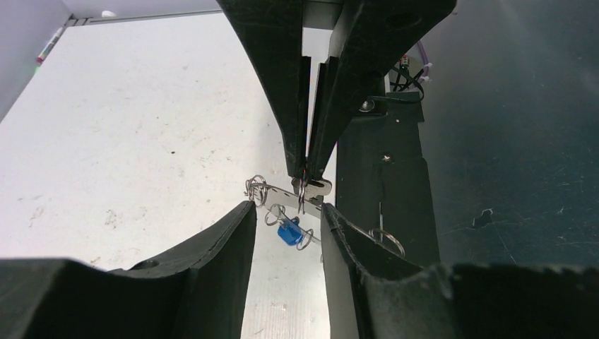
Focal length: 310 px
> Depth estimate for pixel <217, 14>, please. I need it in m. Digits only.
0.712
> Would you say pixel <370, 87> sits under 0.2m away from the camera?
Yes
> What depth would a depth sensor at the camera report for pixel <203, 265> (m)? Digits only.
0.073
